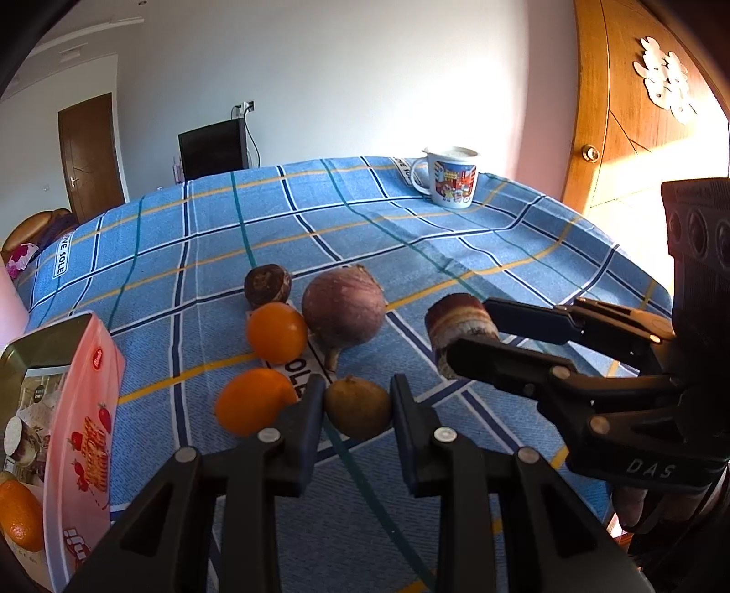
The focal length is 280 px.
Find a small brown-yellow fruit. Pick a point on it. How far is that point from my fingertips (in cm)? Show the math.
Where the fingertips would meet: pixel (356, 384), depth: about 13.1 cm
Small brown-yellow fruit: pixel (358, 406), depth: about 10.4 cm
Forward = object depth - fingertip depth = 10.4 - 13.1 = -2.7 cm
Right of the fingertips: about 0.1 cm
Down from the fingertips: about 0.2 cm
Straight-line distance = sqrt(forward^2 + right^2 + down^2) = sqrt((-2.7)^2 + 0.1^2 + 0.2^2) = 2.7 cm
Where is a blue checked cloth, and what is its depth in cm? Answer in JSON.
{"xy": [160, 266], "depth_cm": 26.1}
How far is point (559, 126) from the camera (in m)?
0.633
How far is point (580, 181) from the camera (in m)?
0.663
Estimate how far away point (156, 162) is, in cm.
204.6
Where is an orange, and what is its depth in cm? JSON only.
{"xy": [249, 404], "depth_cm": 11.3}
